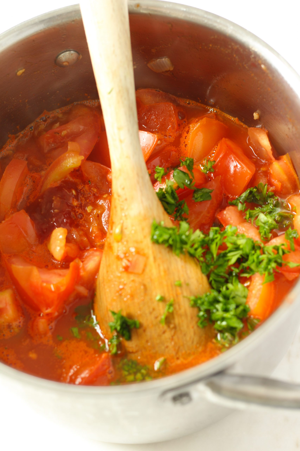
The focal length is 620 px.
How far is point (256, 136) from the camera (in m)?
0.400
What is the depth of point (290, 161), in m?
0.385
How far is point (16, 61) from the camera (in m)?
0.375
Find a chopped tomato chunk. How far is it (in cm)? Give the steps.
Position in the image: (43, 284)
Edges: (10, 275), (71, 291)
Span in the image = sqrt((71 - 10)^2 + (291 - 275)^2) = 63 px
Actual span: about 3.6 cm
Depth = focal length * actual span / span in the image = 620 * 3.6 / 63 = 35.4 cm
